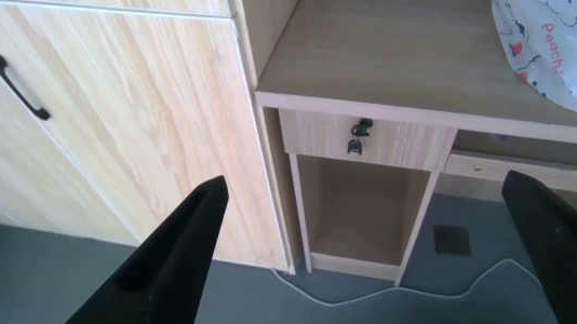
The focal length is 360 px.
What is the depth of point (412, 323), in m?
1.054
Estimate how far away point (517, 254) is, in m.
1.201
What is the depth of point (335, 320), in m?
1.056
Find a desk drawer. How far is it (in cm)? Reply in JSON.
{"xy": [401, 145], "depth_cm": 62.8}
